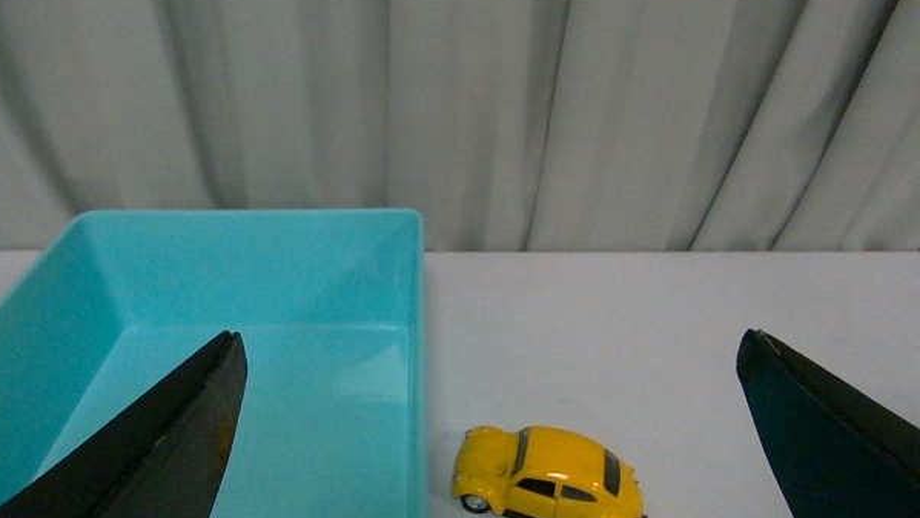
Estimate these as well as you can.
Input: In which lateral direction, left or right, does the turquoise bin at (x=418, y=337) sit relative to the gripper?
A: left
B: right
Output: A
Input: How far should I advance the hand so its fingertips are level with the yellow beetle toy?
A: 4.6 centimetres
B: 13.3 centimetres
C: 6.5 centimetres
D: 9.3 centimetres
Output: B
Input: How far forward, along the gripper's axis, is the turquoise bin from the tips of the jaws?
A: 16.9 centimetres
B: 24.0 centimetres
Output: A
